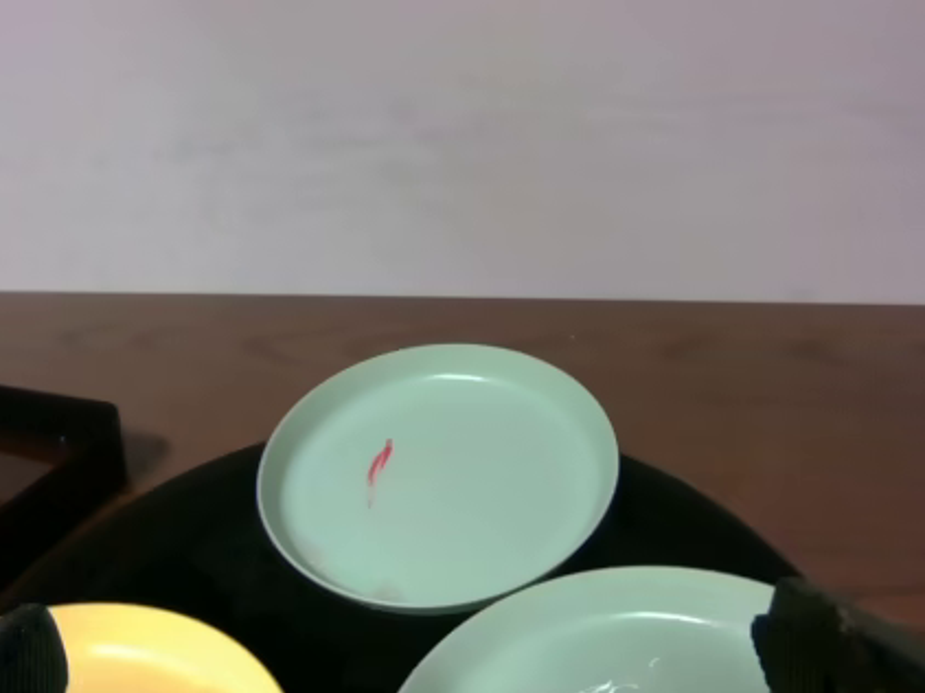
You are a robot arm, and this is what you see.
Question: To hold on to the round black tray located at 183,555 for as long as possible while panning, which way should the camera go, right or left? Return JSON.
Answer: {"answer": "left"}

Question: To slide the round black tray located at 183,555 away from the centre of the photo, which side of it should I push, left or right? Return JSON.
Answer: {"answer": "right"}

